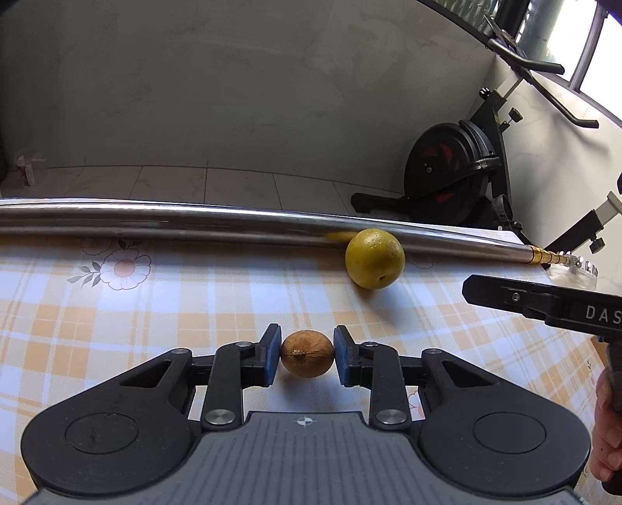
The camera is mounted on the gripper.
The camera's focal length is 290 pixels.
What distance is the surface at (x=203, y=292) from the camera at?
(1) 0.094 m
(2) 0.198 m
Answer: (2)
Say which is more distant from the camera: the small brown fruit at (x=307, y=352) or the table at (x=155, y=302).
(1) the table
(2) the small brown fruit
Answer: (1)
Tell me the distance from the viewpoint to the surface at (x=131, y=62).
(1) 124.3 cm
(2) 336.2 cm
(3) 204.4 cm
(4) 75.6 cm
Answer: (4)
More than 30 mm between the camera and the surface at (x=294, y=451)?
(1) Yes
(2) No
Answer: (1)
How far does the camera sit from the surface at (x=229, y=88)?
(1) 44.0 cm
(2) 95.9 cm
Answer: (2)
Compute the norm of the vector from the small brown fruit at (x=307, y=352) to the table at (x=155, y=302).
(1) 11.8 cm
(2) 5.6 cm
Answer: (1)
